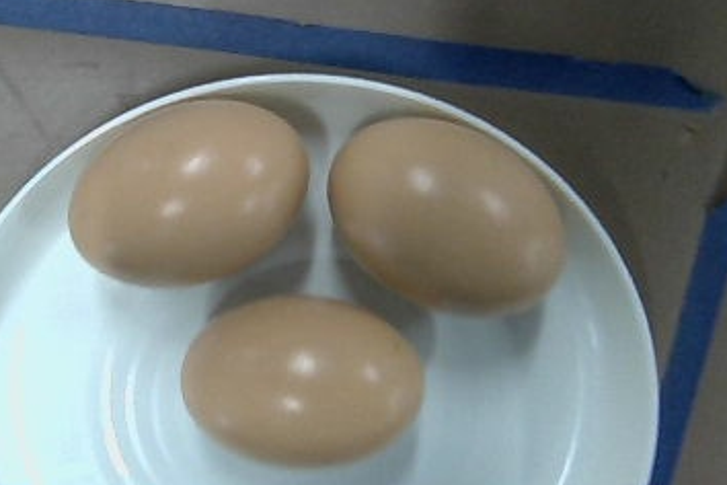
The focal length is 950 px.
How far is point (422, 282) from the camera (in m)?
0.21
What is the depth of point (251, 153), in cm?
20.9
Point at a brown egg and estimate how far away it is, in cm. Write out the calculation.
Position in the image: (192, 196)
Edge pixels: (69, 216), (308, 168)
Apparent span = √((308 - 69)² + (216 - 168)²) = 244 px
True span ≈ 5.6 cm
Distance = focal length × true span / apparent span = 950 × 5.6 / 244 = 21.8 cm
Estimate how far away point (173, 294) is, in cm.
24.4
